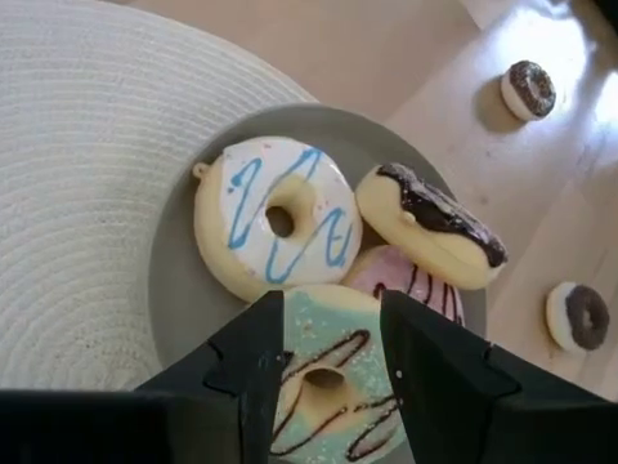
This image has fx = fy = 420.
Operator: Sweeping the tiny dark-iced donut at pixel (577, 307) closer to the pink-iced donut at pixel (383, 271): fingers go on which side of the tiny dark-iced donut at pixel (577, 307), right or left, in the camera view?
Robot: right
Operator: True or false: from the camera, it is false that the tiny dark-iced donut at pixel (577, 307) is left of the pink-iced donut at pixel (383, 271)?
Robot: true
